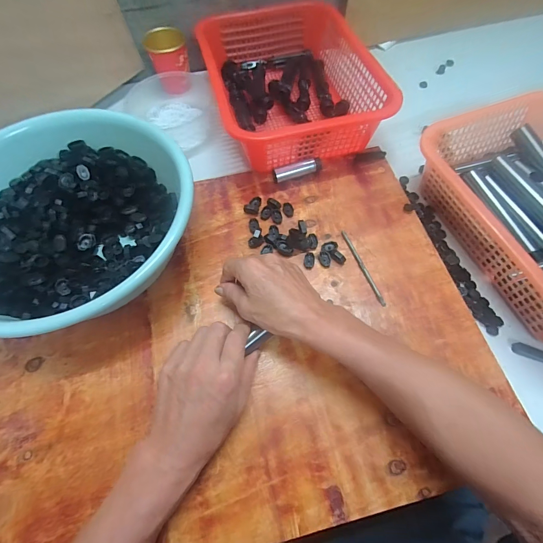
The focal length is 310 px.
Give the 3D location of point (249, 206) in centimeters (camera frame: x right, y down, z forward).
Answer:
(-3.2, -9.4, 45.0)

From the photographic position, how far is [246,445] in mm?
328

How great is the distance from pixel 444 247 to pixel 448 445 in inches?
10.72

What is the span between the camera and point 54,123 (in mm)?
405

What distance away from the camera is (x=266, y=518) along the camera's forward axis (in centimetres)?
30.0

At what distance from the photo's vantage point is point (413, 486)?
0.310 meters

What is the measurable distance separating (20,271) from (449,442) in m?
0.488

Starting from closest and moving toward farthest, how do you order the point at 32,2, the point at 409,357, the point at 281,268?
1. the point at 409,357
2. the point at 281,268
3. the point at 32,2

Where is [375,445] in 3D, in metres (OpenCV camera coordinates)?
(0.108, 0.182, 0.325)

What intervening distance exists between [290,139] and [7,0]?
0.421 metres

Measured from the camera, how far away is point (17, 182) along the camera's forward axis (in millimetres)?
414

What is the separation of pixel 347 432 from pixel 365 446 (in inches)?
0.84

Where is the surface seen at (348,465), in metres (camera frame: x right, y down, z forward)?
(0.079, 0.199, 0.319)

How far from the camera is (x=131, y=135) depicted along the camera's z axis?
0.429 m

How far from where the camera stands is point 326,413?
13.38 inches

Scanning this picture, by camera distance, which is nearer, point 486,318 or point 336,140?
point 486,318

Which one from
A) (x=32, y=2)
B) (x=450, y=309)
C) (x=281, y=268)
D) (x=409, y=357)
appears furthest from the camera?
(x=32, y=2)

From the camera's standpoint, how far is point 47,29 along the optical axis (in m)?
0.458

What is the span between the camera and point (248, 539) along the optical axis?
0.294m

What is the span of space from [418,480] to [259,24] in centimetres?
74.0

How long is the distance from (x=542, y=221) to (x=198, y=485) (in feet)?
1.744

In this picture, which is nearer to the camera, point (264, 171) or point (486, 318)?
point (486, 318)
